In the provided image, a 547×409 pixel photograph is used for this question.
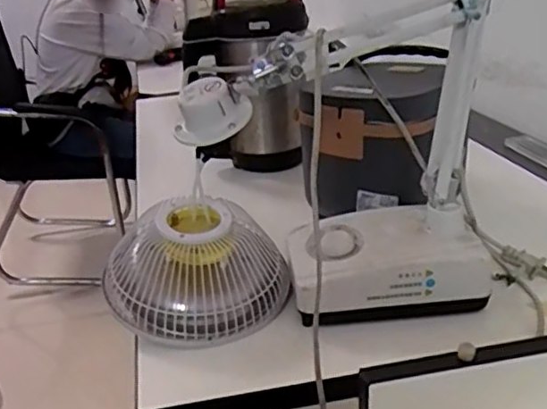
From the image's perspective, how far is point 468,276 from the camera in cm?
61.0

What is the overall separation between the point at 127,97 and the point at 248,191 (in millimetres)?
1546

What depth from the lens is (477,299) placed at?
2.033 feet

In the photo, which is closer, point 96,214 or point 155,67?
point 155,67

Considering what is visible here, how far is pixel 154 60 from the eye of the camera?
219.0 centimetres

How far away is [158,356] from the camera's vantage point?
60.1 centimetres

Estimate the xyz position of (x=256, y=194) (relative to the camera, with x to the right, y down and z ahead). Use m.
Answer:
(-0.030, -0.018, 1.055)

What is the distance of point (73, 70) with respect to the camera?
2.177m

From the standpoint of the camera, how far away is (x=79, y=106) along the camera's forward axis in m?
2.234

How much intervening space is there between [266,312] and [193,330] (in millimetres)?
80

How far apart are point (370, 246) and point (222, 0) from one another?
53.0 cm

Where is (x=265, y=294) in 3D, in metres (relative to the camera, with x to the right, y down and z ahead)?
(-0.008, 0.092, 0.628)

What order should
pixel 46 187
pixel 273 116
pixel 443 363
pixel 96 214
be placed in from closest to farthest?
pixel 443 363, pixel 273 116, pixel 46 187, pixel 96 214

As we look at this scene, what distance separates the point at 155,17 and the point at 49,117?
1.758ft

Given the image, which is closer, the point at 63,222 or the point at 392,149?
the point at 392,149

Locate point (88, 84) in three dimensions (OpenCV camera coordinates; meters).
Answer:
(-0.691, -0.448, 2.246)

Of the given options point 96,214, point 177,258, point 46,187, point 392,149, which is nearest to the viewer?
point 177,258

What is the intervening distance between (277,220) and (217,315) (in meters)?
0.453

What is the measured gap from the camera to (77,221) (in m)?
2.757

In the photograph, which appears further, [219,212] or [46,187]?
[46,187]

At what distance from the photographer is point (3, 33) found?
244.1cm

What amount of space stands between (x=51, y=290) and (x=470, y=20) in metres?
2.146

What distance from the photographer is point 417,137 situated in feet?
2.265
